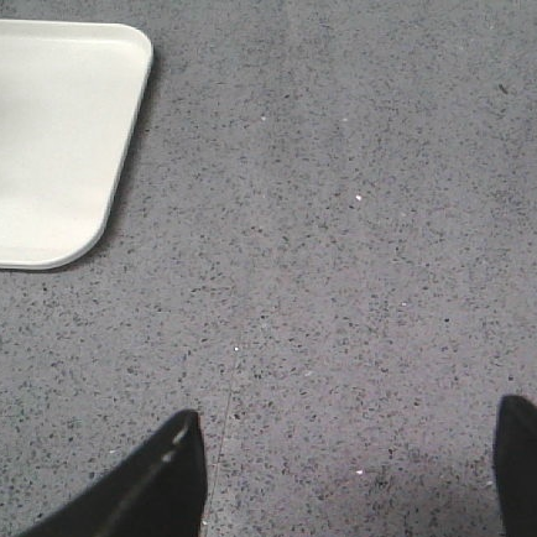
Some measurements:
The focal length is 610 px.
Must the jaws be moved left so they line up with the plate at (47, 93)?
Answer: Yep.
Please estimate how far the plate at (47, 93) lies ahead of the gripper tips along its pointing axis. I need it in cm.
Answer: 36.4
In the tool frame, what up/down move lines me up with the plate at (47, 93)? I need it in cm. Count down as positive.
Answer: -4.3
